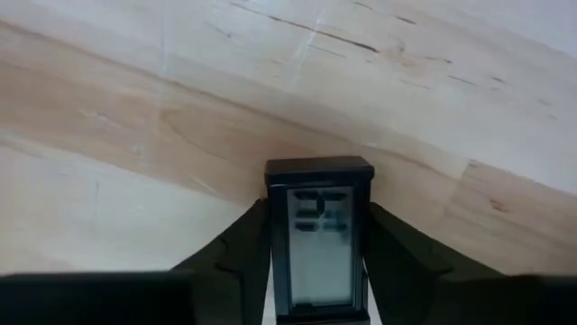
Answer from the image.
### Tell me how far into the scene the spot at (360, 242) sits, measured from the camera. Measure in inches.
I'd estimate 3.8 inches.

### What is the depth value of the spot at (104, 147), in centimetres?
10.2 centimetres from the camera.

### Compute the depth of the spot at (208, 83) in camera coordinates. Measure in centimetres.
About 9.8 centimetres from the camera.

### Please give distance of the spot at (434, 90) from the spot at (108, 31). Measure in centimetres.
Just about 10.9 centimetres.

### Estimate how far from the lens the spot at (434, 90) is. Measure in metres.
Roughly 0.102 metres.

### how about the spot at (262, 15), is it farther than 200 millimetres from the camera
No

